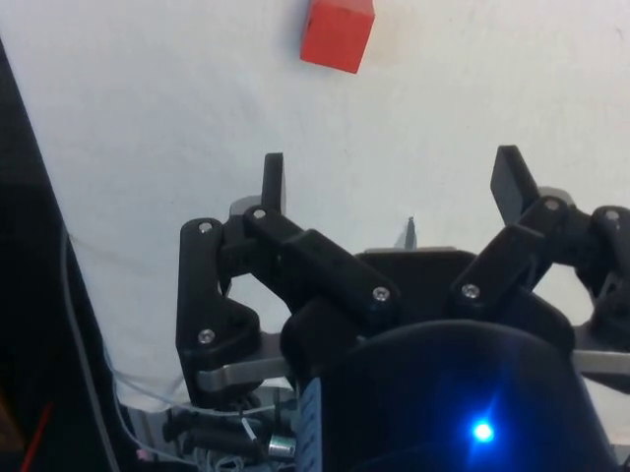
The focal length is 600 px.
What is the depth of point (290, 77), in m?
0.551
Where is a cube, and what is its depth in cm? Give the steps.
Location: (337, 32)
Endpoints: (304, 25), (369, 38)
Apparent size = √((369 - 304)² + (38 - 25)²) = 66 px
Real size ≈ 5.2 cm
Depth = focal length × real size / apparent size = 600 × 5.2 / 66 = 47.3 cm
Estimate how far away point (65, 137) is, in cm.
59.6
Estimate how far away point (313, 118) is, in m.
0.578
